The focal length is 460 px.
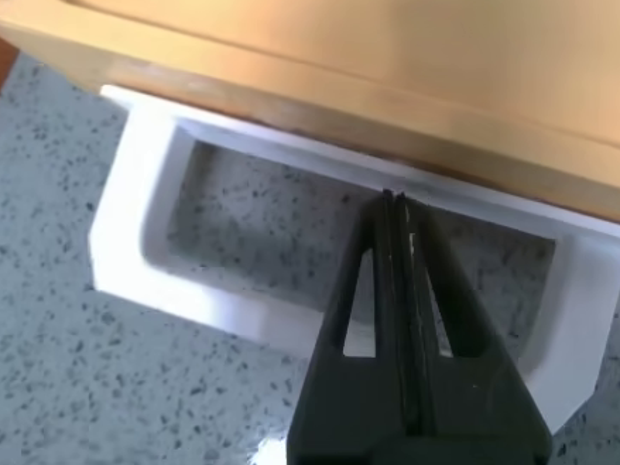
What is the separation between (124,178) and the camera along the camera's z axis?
0.14m

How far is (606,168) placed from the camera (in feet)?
0.27

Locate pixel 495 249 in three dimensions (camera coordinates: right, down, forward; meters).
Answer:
(0.067, 0.006, 0.160)

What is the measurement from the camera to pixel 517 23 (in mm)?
88

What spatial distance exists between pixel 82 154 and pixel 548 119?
172mm

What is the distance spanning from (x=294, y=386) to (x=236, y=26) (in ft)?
0.40

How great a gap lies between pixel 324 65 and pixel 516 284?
0.358 feet

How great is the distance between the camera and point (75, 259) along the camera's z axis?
186 millimetres

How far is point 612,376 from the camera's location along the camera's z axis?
0.15 metres

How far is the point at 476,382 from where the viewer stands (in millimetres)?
70

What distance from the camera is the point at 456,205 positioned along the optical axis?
0.396 ft

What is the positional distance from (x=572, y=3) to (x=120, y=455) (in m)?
0.20

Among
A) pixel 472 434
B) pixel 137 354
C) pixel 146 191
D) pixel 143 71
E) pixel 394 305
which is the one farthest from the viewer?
pixel 137 354

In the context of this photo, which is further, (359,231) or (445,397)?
(359,231)

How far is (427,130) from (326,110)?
0.83 inches

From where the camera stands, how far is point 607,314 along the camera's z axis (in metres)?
0.11

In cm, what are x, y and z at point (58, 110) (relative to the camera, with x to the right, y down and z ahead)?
(-10.0, -4.9, 19.4)

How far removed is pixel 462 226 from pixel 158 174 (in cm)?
10.3

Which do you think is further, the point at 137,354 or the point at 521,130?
the point at 137,354

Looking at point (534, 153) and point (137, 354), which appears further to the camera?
point (137, 354)

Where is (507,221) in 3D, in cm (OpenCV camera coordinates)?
(5.5, -0.3, 12.3)

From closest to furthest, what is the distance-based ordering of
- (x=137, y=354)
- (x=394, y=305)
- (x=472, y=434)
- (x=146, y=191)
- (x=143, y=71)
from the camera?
(x=472, y=434) → (x=394, y=305) → (x=143, y=71) → (x=146, y=191) → (x=137, y=354)

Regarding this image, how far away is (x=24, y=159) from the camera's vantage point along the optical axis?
194 mm
